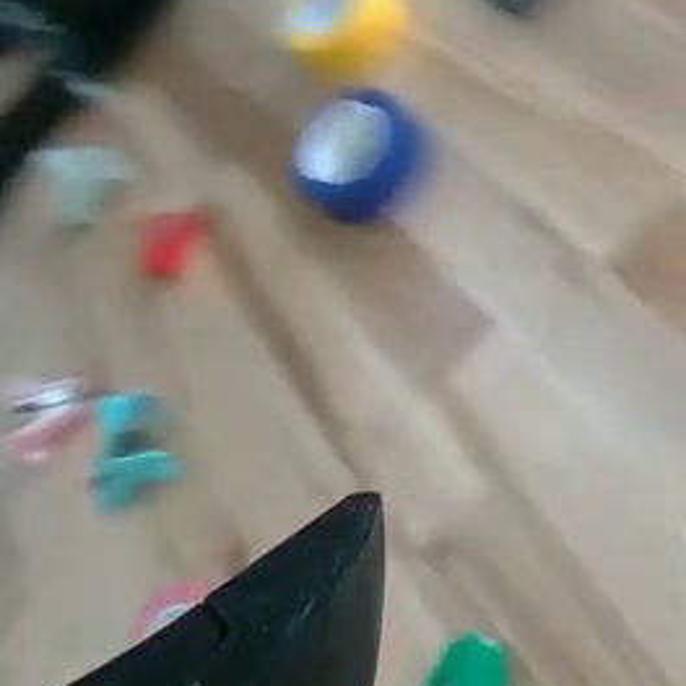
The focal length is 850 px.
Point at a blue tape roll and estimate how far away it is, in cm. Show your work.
Position in the image: (362, 144)
Edge pixels: (318, 204), (399, 102)
Size in pixels = sqrt((399 - 318)^2 + (204 - 102)^2) = 130 px
Physical size: about 5.9 cm
Distance = focal length * physical size / size in pixels = 850 * 5.9 / 130 = 38.6 cm
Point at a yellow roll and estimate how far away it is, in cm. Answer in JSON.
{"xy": [344, 14], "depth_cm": 43.5}
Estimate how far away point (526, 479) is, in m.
0.297
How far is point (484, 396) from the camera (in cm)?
32.3
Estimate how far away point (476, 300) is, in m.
0.344
